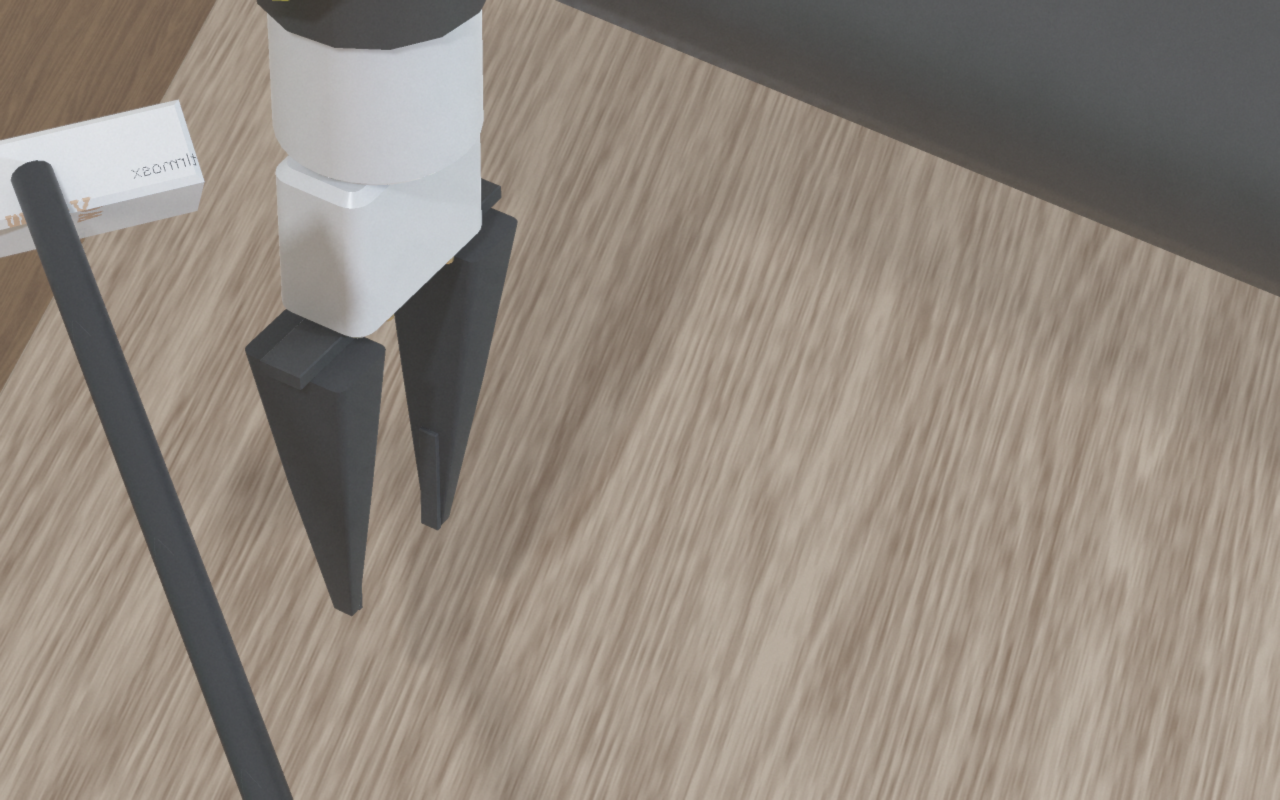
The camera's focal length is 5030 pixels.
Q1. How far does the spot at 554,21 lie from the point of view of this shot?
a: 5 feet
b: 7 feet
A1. b

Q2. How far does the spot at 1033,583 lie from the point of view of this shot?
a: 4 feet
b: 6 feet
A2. b

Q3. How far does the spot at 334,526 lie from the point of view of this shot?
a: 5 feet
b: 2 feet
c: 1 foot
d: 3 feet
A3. a

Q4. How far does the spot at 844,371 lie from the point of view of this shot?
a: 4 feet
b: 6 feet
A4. b

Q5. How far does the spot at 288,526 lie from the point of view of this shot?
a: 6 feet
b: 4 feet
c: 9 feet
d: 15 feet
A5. a

